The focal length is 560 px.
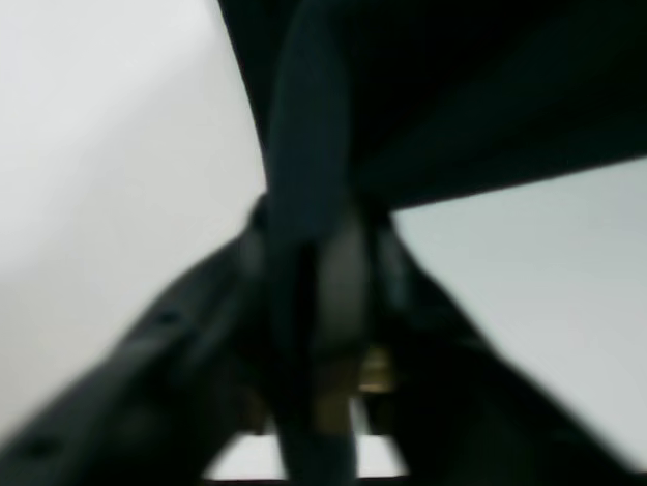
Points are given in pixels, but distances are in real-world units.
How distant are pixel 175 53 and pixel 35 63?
2.51 inches

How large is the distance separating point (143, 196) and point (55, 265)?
5.8 centimetres

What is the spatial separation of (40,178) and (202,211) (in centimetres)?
7.7

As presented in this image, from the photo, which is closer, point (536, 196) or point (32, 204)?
point (536, 196)

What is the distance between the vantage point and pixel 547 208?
167 mm

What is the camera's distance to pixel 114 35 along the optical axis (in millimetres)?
206

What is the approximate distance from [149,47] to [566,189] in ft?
0.48

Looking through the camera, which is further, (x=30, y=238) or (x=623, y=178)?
(x=30, y=238)

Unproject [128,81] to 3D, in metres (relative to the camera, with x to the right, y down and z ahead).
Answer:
(-0.072, -0.059, 0.208)

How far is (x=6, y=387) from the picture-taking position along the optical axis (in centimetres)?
26.2

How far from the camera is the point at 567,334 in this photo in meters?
0.17

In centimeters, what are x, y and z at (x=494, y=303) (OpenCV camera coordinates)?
(5.4, 1.9, 17.9)

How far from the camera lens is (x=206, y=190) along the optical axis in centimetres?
20.7

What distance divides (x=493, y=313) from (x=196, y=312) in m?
0.12

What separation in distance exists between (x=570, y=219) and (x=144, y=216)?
152 millimetres

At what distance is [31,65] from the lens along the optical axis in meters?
0.22

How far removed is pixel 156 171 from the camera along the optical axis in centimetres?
21.2

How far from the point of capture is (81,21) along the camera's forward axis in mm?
209

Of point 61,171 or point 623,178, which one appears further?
point 61,171

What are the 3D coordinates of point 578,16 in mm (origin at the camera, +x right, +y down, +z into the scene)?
(63, -56, 142)

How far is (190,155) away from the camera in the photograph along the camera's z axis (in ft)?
0.68
